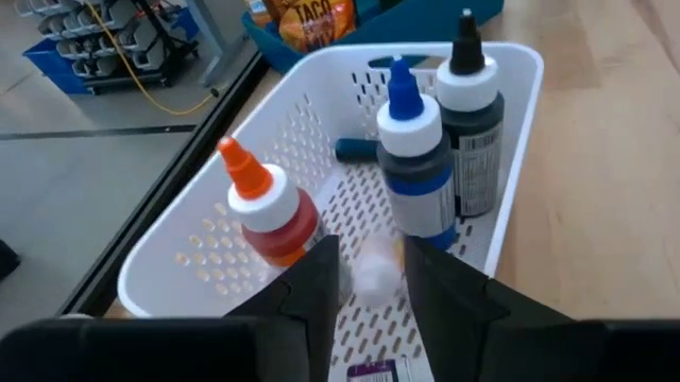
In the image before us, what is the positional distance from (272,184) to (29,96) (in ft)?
14.79

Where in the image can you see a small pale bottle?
[374, 272]

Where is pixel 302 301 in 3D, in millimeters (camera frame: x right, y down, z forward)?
(-8, 20, 65)

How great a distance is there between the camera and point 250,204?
13.4 cm

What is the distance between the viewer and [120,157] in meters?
2.15

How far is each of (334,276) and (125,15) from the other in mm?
3009

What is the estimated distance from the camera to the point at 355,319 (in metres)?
0.19

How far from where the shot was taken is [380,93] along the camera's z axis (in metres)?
0.24

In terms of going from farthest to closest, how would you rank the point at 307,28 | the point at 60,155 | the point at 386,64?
1. the point at 60,155
2. the point at 307,28
3. the point at 386,64

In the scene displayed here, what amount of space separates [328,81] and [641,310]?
21.9 centimetres

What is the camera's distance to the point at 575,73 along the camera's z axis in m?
0.28

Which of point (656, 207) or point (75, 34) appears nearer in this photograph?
point (656, 207)

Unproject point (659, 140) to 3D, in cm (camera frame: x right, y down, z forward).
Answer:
(20.1, -3.4, 21.6)

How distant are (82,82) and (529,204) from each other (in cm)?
363.2

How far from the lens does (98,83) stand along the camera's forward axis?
279.6 centimetres

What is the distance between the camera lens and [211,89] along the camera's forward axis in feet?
7.93

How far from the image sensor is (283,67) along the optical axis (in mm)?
376

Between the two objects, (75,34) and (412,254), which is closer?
(412,254)
